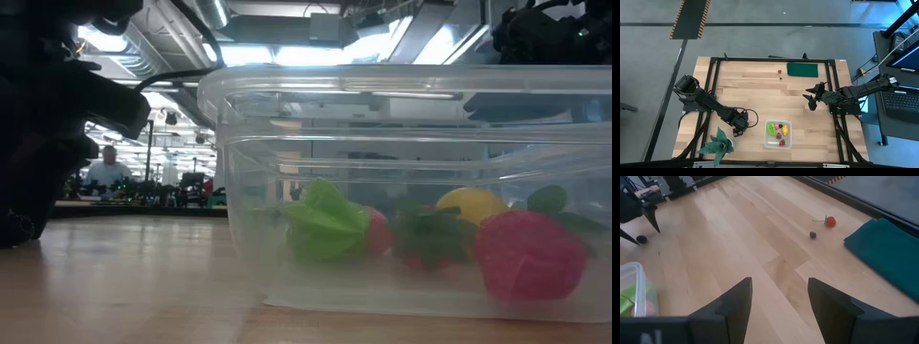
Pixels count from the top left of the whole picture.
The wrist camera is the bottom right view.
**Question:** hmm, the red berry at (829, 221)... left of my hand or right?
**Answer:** right

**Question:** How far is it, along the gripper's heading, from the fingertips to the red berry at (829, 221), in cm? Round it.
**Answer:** 27 cm

